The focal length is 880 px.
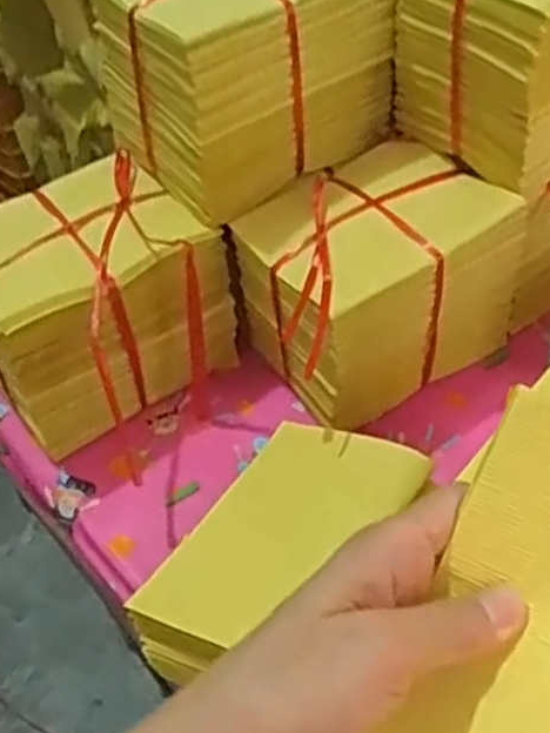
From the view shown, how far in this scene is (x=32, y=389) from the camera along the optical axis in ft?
1.916

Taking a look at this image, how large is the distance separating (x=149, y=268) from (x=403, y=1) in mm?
231

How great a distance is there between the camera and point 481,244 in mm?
571

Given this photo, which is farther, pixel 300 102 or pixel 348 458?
pixel 300 102

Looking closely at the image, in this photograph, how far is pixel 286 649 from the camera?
0.254m

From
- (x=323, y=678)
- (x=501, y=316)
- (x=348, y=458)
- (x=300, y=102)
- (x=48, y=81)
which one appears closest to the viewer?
(x=323, y=678)

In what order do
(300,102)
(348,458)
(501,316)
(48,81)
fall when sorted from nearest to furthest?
1. (348,458)
2. (300,102)
3. (501,316)
4. (48,81)

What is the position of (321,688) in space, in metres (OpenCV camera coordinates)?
(0.013, 0.094, 0.251)

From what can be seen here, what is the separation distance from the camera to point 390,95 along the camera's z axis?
0.627 m

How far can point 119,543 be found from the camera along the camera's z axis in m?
0.587

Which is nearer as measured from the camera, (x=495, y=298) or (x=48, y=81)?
(x=495, y=298)

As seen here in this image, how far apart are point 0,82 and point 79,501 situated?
1267 mm

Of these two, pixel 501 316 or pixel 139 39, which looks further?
pixel 501 316

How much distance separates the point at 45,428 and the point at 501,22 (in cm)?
38.3

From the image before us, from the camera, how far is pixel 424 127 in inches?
24.40

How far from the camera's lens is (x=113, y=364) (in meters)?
0.593

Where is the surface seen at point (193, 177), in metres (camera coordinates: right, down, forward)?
(-0.052, -0.119, 0.579)

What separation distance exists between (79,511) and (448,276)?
0.963 feet

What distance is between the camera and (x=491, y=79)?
54.0 centimetres

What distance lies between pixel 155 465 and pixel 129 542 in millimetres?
59

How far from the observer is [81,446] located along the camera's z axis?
63.0 centimetres

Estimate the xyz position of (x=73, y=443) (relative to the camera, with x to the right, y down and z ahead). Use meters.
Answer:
(-0.141, 0.055, 0.626)

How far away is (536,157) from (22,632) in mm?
1127
